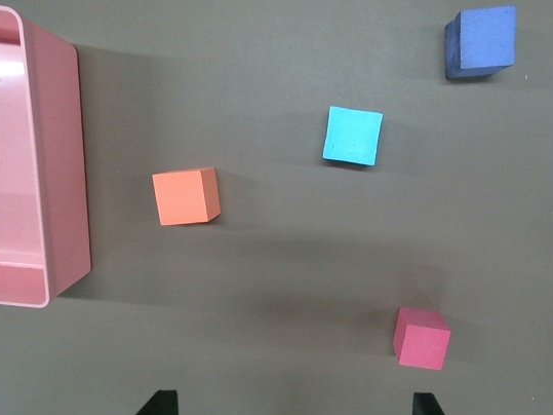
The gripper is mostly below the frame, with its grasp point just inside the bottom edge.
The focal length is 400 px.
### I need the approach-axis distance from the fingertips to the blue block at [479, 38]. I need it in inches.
~11.3 in

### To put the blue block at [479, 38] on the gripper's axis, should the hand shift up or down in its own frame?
Up

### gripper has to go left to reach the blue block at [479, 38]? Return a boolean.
False

